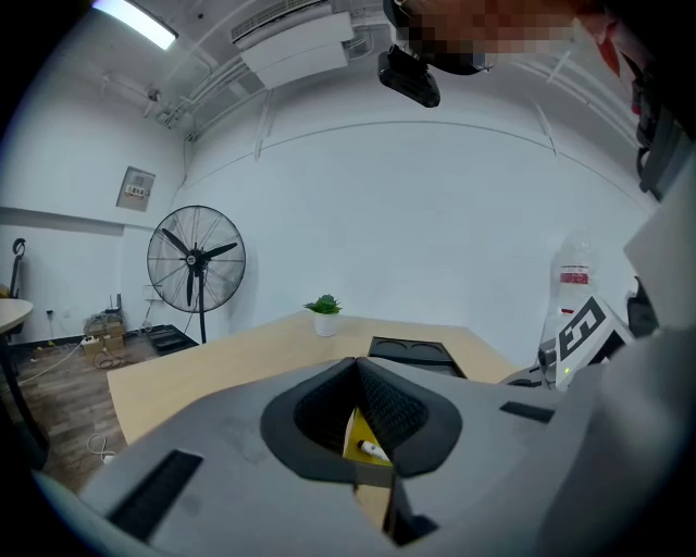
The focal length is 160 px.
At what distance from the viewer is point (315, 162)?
1000 millimetres

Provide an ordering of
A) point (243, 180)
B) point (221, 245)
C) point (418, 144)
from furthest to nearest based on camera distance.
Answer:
point (243, 180) > point (221, 245) > point (418, 144)

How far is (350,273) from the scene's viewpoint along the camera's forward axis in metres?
0.944

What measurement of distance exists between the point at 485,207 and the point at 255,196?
63.36 inches

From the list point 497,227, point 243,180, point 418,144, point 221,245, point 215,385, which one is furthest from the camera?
point 243,180

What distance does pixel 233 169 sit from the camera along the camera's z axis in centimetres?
122.0

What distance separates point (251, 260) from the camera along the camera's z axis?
1.128 metres

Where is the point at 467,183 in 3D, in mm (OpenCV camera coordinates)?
(683, -558, 768)

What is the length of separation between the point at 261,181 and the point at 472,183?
1499 millimetres

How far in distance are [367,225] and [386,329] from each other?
22.62 inches

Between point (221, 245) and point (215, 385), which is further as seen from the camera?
point (221, 245)

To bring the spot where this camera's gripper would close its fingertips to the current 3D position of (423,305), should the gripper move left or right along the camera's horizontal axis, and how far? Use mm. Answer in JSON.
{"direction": "right", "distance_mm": 387}

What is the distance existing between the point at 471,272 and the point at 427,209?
0.424 meters

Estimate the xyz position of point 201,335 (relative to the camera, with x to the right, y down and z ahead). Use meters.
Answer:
(-1.138, 0.441, 0.959)

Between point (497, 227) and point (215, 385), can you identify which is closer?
point (215, 385)

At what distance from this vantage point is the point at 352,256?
36.99 inches

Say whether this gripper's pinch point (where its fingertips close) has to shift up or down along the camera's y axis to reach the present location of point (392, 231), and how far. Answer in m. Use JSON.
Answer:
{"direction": "up", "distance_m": 0.316}

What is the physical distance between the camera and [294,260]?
1.034 metres

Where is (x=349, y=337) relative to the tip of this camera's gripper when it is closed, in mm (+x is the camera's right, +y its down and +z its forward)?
(-13, 179, 504)

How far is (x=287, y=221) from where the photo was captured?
104.8cm

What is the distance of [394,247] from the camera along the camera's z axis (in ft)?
2.894

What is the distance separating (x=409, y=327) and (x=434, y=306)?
0.646 feet

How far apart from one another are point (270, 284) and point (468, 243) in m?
1.269

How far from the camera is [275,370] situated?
13.72 inches

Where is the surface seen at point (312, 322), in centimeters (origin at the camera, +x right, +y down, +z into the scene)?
(-18.3, 21.4, 76.0)

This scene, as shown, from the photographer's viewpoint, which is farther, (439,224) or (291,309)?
(291,309)

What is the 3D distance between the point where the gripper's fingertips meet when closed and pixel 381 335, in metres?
0.581
